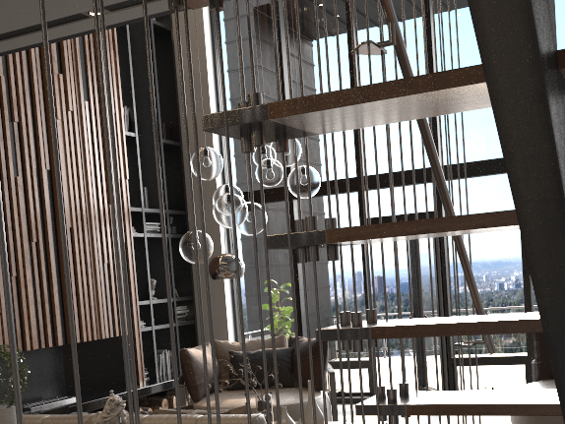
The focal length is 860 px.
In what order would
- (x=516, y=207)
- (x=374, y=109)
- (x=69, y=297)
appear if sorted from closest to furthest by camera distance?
(x=69, y=297)
(x=516, y=207)
(x=374, y=109)

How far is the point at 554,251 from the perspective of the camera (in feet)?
4.79

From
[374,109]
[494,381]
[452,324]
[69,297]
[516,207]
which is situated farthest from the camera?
[494,381]

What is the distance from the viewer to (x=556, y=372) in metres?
1.69

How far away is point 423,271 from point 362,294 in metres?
0.76

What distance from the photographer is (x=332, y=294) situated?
32.7ft

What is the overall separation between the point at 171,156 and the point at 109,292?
248 centimetres

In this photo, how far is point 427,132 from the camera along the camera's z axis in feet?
8.54

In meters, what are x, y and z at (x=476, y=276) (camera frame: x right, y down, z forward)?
(2.07, 0.70, 9.29)

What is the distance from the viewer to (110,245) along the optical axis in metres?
8.65

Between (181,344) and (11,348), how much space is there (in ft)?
31.4

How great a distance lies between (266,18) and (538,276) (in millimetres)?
9241

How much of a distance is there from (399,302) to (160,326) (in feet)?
24.6

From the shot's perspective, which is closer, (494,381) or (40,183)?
(40,183)

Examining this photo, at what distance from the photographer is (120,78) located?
973 cm

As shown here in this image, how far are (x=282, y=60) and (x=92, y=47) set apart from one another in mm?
2370

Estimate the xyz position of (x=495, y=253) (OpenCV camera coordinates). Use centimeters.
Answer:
(224, 45, 923)

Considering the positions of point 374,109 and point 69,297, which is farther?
point 374,109

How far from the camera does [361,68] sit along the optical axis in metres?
9.93

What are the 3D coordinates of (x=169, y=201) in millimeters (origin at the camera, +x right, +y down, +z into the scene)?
(-1368, -124, 10528)

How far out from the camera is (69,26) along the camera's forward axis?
395 cm

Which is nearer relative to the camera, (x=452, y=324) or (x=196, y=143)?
(x=196, y=143)

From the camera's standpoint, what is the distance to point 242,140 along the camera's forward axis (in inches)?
67.9
